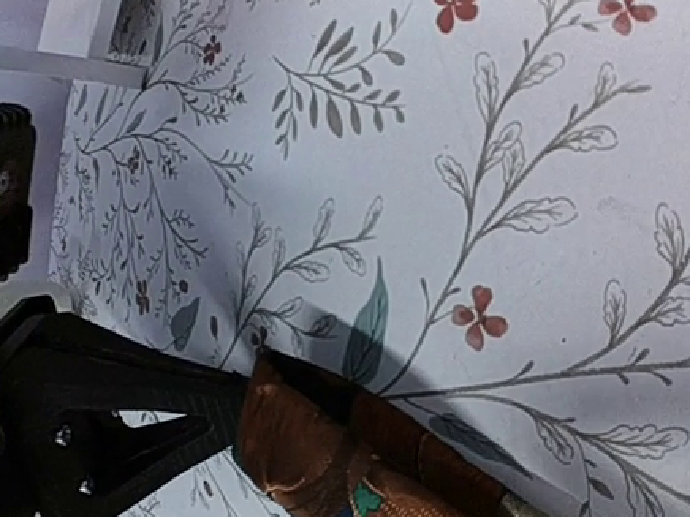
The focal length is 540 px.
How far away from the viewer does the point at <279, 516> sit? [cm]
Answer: 17.3 centimeters from the camera.
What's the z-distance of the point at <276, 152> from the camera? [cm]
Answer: I'd estimate 17.9 centimeters.
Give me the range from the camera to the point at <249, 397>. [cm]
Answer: It's about 14.8 centimeters away.
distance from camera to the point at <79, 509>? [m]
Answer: 0.153 meters, roughly.
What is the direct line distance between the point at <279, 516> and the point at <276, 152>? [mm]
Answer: It comes to 126 millimeters.
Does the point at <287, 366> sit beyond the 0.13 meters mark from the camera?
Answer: yes
